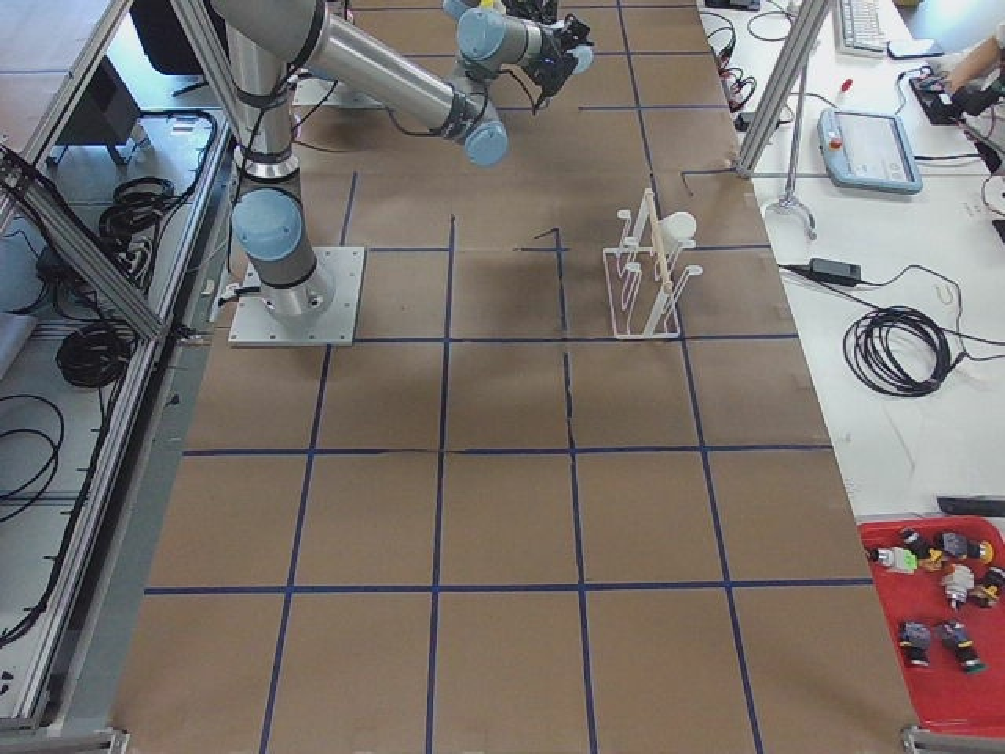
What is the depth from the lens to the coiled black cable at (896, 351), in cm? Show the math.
Edges: (845, 361), (947, 341)
True size ~ 22.5 cm
Apparent size = sqrt((947 - 845)**2 + (361 - 341)**2) = 104 px
Focal length ~ 580 px
Depth = focal length * true size / apparent size = 580 * 22.5 / 104 = 125.5 cm
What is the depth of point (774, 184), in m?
1.495
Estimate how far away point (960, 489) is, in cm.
108.6
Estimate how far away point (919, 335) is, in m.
1.258
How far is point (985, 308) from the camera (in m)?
1.297
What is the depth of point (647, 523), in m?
0.994
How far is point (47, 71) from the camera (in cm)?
158.1
